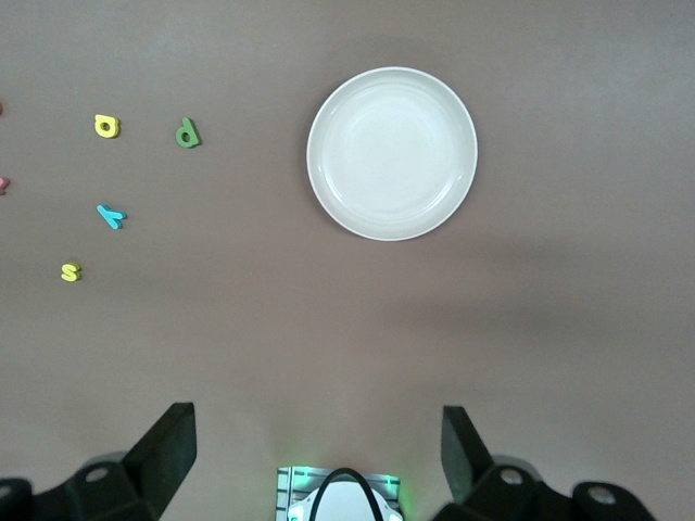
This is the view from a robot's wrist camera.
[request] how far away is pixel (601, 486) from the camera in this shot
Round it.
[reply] 4 inches.
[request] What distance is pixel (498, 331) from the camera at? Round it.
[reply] 23 inches.
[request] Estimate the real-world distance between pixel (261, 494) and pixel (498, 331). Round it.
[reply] 18 inches.
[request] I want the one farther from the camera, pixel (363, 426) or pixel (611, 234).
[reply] Pixel (363, 426).
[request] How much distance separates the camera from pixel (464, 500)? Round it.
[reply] 4 inches.
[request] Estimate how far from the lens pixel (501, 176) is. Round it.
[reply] 20 inches.
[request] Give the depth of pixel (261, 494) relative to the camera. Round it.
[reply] 27 inches.
